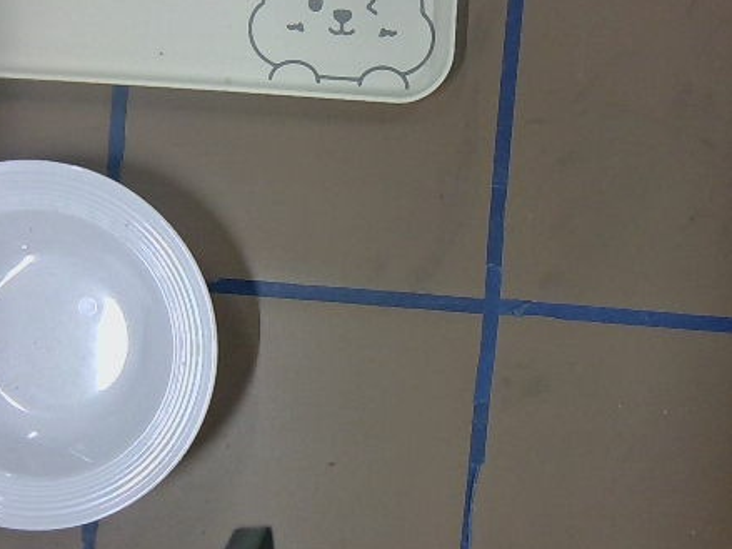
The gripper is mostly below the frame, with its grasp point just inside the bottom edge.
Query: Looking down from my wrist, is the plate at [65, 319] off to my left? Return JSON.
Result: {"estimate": true}
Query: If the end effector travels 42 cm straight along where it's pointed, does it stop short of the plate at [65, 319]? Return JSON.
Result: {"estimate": false}
